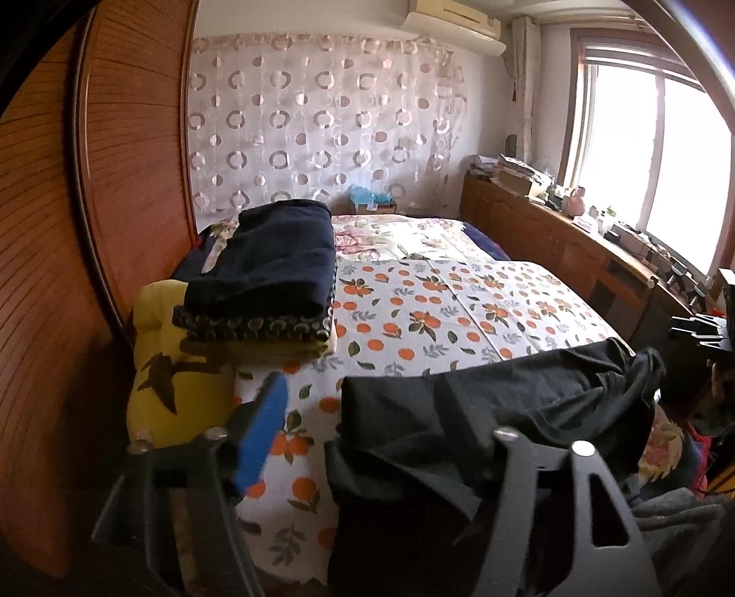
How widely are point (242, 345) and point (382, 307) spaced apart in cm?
19.9

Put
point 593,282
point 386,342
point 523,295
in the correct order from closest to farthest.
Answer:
point 386,342 → point 523,295 → point 593,282

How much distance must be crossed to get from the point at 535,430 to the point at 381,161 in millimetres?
2092

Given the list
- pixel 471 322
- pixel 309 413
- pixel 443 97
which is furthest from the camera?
pixel 443 97

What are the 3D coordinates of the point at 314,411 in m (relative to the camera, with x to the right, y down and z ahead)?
(-0.043, 0.094, 0.253)

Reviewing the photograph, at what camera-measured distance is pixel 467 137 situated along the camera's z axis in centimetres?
189.8

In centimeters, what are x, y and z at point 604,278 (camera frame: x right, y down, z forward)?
(129.5, -16.8, 109.5)

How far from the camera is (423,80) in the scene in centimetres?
156.1

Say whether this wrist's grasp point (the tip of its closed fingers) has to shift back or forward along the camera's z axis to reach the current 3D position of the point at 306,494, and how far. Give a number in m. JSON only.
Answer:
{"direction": "forward", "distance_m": 0.056}

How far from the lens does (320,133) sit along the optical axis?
1.695m

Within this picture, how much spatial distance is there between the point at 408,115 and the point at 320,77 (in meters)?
0.702

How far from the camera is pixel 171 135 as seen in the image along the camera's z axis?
721 millimetres

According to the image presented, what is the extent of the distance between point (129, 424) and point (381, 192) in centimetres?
211.6

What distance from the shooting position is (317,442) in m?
0.228

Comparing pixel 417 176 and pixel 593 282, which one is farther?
pixel 417 176

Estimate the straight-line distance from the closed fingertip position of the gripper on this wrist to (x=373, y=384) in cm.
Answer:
13.4

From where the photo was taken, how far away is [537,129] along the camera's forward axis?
1600 millimetres

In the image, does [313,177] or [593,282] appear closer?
[593,282]

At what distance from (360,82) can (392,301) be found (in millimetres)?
1924

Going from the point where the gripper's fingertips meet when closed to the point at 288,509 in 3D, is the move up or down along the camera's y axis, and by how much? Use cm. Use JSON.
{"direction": "down", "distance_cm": 11.7}

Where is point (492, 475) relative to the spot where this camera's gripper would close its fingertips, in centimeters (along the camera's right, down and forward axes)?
(3.5, 0.9, -6.9)

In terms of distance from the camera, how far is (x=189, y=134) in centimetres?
143.0

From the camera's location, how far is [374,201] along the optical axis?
1.941 m

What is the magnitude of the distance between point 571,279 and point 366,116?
172.1cm

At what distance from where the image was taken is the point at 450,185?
6.932ft

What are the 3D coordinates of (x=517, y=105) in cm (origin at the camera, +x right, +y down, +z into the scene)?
(127.6, -167.1, 160.7)
